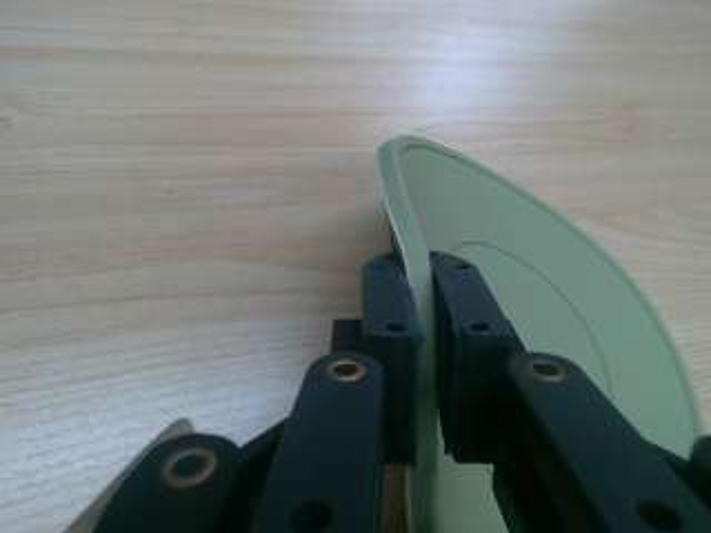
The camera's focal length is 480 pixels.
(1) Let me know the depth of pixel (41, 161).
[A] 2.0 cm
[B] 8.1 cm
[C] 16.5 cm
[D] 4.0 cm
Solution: C
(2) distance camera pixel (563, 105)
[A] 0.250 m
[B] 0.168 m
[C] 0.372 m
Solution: A
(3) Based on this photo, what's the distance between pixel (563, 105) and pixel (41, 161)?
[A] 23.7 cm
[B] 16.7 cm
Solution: A
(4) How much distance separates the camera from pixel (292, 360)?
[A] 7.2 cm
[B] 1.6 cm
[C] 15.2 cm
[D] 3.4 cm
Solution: C
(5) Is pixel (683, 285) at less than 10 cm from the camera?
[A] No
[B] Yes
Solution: A
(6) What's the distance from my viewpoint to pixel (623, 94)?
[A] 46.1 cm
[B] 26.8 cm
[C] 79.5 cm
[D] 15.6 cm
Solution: B
